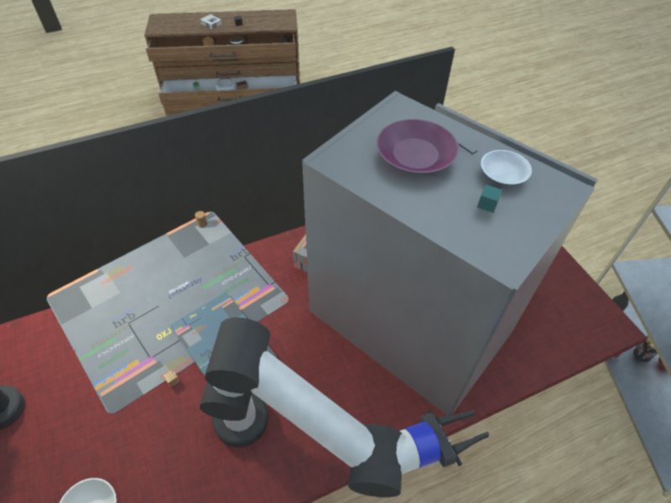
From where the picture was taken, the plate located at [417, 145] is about 98.4 centimeters away.
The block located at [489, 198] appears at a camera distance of 86.2 centimeters.
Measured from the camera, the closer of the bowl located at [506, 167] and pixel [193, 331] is the bowl located at [506, 167].
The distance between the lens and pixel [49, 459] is 112.4 centimeters.
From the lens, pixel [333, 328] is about 133.4 centimeters away.
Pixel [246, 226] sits 193.0 centimeters from the camera.
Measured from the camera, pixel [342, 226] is 100.0 centimeters away.
